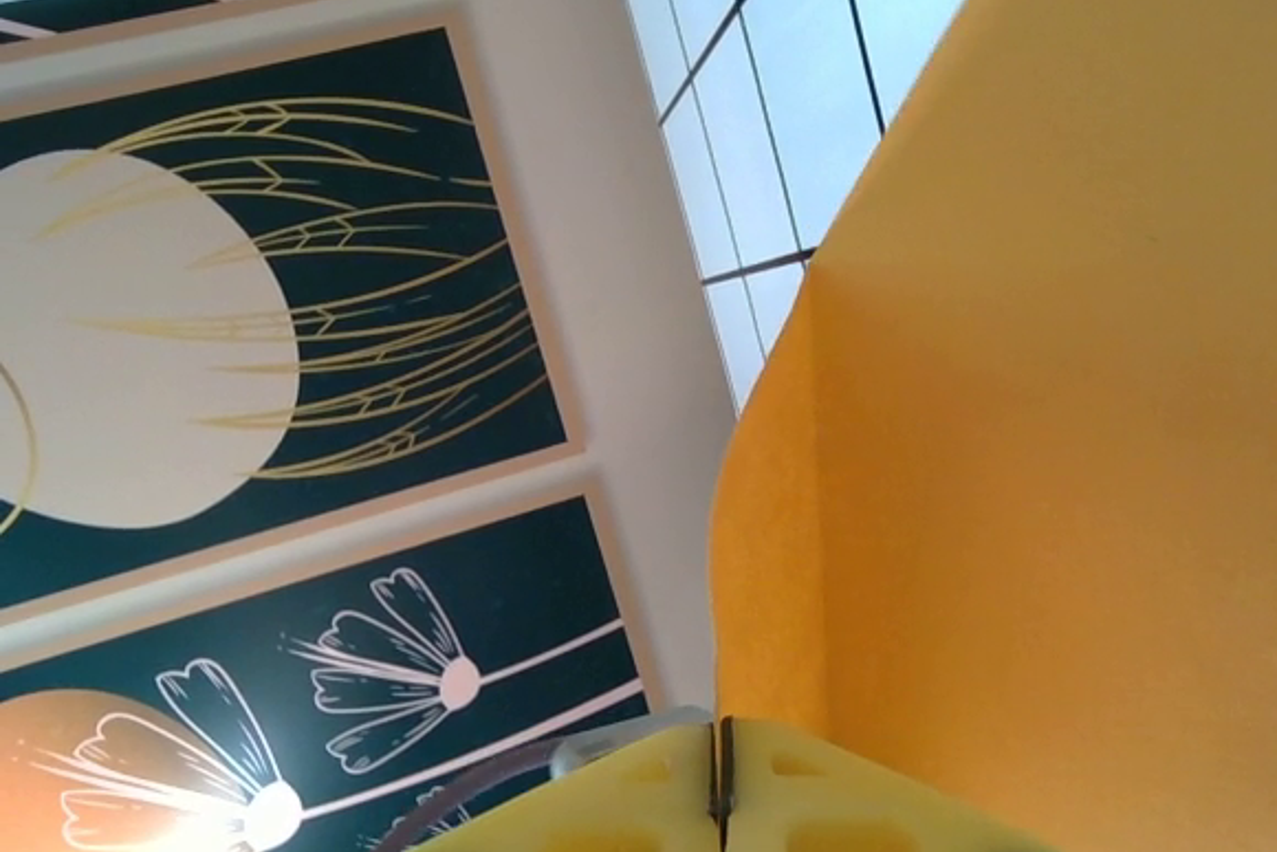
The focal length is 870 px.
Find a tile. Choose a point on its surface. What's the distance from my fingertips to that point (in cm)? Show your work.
Where the fingertips would meet: at (723, 770), depth ≈ 9.3 cm
Tile: at (732, 108), depth ≈ 38.8 cm
Forward = object depth − fingertip depth = 38.8 − 9.3 = 29.5 cm
Right of the fingertips ≈ 1.1 cm
Down from the fingertips ≈ -18.7 cm
Distance = √(forward² + right² + down²) = √(29.5² + 1.1² + (-18.7)²) = 34.9 cm
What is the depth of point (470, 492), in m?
0.653
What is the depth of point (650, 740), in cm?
8.4
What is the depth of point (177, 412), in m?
0.605
